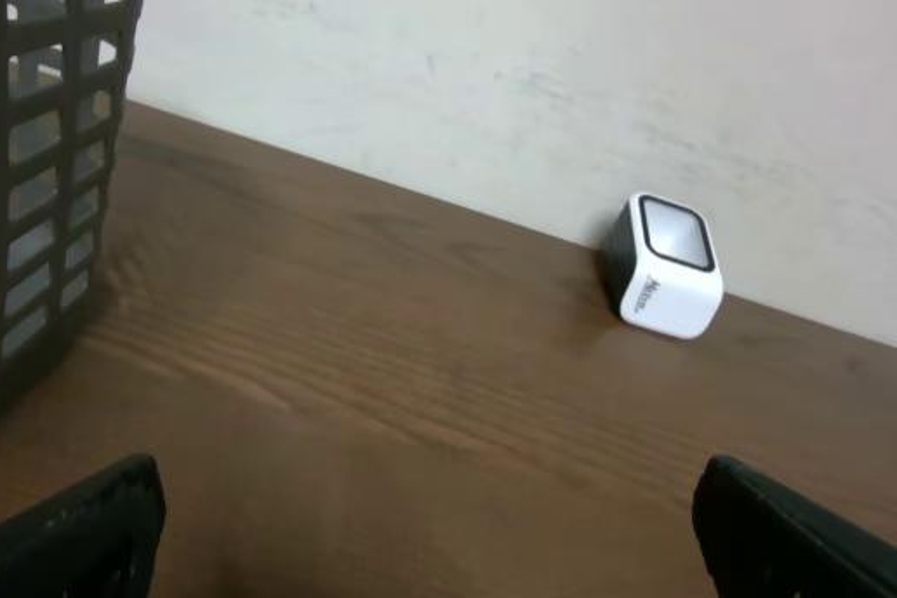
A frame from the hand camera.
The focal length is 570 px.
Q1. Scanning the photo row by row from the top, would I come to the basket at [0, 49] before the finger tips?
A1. yes

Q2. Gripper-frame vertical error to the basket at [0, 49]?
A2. 6.3 cm up

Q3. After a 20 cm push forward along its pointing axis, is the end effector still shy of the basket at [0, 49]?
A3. no

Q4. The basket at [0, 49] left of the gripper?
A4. yes

